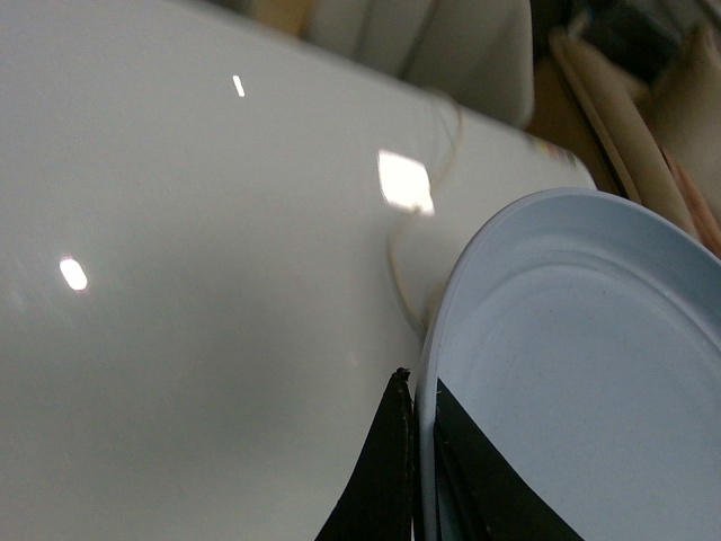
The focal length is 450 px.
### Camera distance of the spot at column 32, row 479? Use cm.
About 28 centimeters.

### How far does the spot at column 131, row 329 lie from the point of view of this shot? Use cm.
Approximately 35 centimeters.

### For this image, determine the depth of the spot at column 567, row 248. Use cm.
About 16 centimeters from the camera.

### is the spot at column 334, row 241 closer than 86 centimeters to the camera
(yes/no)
yes

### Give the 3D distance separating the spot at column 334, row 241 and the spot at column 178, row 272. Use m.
About 0.17 meters apart.

